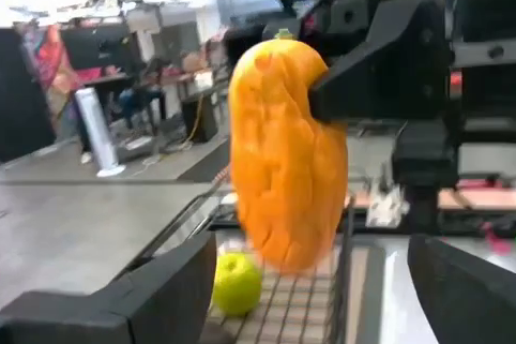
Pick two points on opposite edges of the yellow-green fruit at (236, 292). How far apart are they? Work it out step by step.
Actual size ~ 8.0 cm
Opposite edges: (234, 317), (242, 251)
Size in the image = sqrt((242 - 234)**2 + (317 - 251)**2) = 66 px
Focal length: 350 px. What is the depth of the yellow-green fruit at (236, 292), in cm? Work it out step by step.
Depth = focal length * actual size / size in the image = 350 * 8.0 / 66 = 42.4 cm
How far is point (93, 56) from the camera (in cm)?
363.3
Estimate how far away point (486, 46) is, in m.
0.163
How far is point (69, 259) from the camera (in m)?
2.157
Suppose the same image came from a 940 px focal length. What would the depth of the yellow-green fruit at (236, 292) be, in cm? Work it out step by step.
Depth = focal length * actual size / size in the image = 940 * 8.0 / 66 = 113.9 cm
